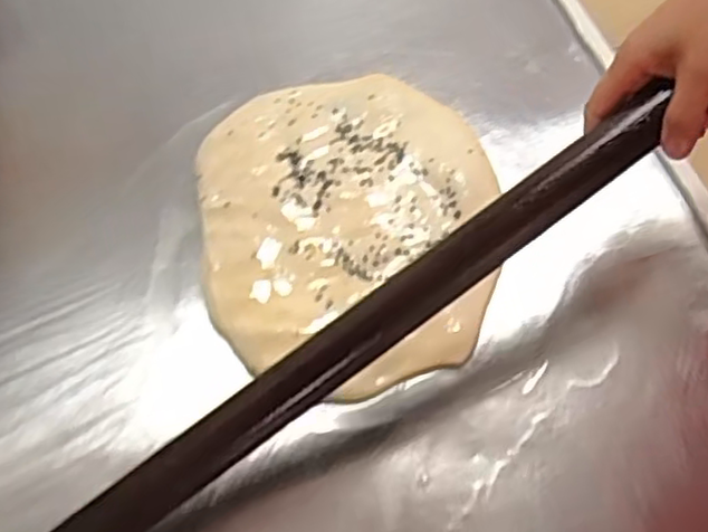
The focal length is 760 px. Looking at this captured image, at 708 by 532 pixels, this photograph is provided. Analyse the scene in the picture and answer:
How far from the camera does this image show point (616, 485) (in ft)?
1.62

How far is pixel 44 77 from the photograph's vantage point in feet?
2.81

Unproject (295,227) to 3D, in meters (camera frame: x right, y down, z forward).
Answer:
(-0.042, -0.032, 0.574)

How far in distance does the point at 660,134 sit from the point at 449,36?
11.30 inches

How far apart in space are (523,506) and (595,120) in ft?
0.79

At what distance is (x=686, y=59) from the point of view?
1.321 feet

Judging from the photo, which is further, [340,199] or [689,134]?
[340,199]

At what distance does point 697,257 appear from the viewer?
54.3cm

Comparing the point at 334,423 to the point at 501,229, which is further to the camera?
the point at 334,423

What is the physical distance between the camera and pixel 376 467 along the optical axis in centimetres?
50.6

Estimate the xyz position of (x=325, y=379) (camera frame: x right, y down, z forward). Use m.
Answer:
(-0.015, 0.061, 0.452)

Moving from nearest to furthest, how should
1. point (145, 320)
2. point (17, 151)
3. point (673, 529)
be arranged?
point (673, 529)
point (145, 320)
point (17, 151)

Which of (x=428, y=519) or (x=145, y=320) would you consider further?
(x=145, y=320)

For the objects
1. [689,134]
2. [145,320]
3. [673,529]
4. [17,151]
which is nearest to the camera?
[689,134]

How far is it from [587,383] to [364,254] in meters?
0.18

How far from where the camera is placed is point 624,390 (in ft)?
1.69

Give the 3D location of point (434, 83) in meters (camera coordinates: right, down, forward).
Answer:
(0.071, -0.161, 0.644)

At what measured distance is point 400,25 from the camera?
67.6 centimetres

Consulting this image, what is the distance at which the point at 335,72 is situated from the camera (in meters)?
0.66

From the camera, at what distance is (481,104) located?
628mm

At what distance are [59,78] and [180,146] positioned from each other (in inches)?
11.89

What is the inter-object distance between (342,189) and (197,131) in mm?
142

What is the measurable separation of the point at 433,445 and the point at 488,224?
0.503 feet
